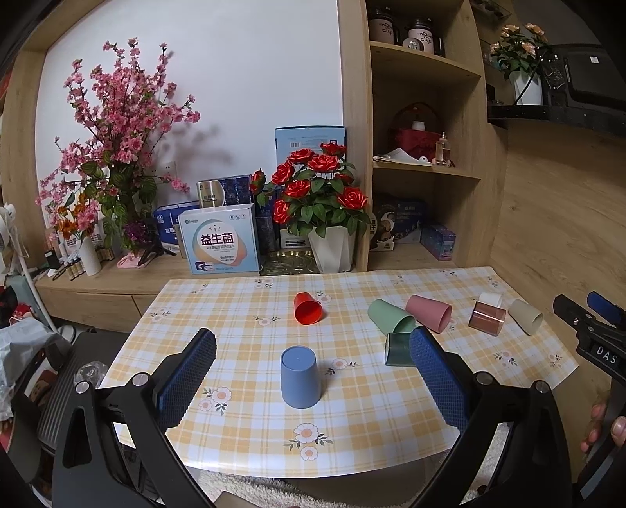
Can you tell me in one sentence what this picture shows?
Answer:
A black two-fingered gripper reaches over a table with a checked floral cloth and several colourful cups, with flowers, boxes and wooden shelves behind it.
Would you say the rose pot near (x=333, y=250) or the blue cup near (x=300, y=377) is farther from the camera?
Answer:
rose pot
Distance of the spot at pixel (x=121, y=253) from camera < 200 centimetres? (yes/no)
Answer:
Yes
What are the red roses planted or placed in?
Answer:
A white pot
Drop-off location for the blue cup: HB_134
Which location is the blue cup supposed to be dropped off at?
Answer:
The blue cup should be dropped off at HB_134.
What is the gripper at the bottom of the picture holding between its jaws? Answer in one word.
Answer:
Nothing
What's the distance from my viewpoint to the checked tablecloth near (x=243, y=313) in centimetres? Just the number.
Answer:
61.0
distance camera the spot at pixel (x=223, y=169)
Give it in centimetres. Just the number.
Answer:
96.7
